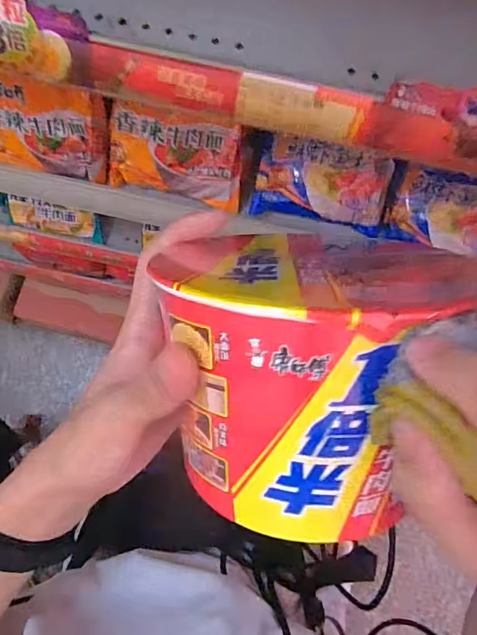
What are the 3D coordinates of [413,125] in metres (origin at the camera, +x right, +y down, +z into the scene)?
(0.119, -0.131, 0.325)

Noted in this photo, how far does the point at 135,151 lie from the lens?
1.666 feet

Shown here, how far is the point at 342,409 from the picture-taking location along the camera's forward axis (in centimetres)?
16.2

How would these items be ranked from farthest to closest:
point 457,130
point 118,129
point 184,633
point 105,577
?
point 118,129 > point 105,577 > point 457,130 > point 184,633

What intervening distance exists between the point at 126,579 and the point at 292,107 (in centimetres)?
37.1

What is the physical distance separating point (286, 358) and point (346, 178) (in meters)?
0.414

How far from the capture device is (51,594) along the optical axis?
342mm

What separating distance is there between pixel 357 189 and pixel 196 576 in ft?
1.371

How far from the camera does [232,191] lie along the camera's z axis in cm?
54.0

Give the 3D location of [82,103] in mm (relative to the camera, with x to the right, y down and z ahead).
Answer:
(-161, -220, 473)

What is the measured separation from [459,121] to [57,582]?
0.449 metres

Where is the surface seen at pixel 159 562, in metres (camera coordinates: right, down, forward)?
(-0.066, 0.203, 0.376)

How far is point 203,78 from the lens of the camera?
1.045 feet

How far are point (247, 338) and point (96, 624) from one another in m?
0.266

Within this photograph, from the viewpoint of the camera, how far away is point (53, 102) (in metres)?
0.477

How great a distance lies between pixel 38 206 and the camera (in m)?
0.740

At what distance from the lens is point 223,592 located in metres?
0.329

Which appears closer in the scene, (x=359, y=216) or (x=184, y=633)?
(x=184, y=633)

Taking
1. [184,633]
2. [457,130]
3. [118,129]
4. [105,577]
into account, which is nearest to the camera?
[184,633]

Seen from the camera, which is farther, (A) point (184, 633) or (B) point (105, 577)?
(B) point (105, 577)

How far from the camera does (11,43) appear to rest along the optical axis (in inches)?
12.54

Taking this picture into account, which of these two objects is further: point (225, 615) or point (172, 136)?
point (172, 136)
